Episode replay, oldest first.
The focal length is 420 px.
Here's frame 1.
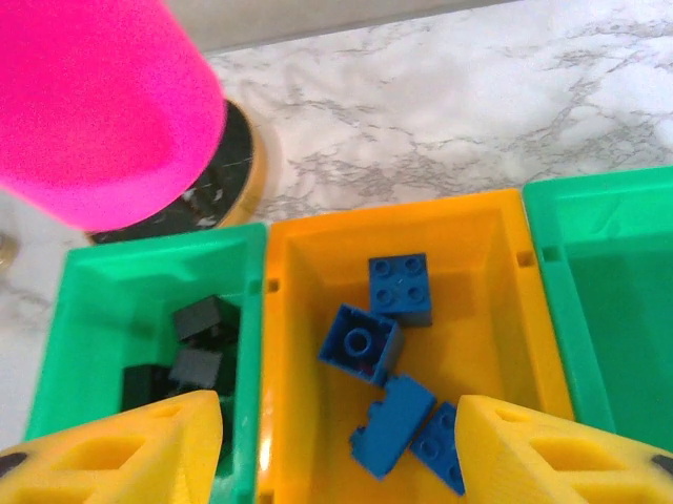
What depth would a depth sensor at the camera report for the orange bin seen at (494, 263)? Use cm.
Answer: around 21.1 centimetres
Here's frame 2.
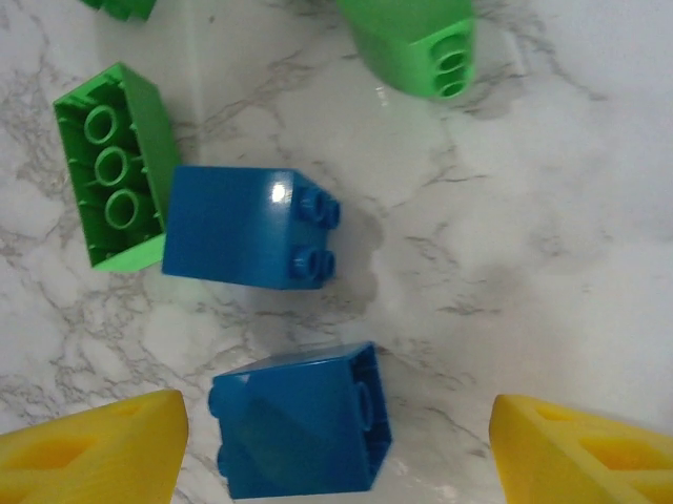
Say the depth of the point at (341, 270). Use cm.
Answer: around 13.4 centimetres
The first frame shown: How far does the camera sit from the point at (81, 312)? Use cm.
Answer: around 22.2 centimetres
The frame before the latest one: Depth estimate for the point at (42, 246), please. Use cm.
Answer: around 34.4 centimetres
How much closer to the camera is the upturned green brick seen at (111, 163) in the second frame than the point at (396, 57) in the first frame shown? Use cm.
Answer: 18.8 centimetres
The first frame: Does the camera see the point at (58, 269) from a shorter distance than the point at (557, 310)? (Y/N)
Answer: N
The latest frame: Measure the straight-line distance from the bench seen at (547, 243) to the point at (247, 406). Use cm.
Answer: around 9.3 centimetres
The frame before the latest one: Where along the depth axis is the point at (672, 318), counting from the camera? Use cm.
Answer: around 21.6 centimetres
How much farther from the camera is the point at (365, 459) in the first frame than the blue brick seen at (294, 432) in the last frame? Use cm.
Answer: 9.3 centimetres
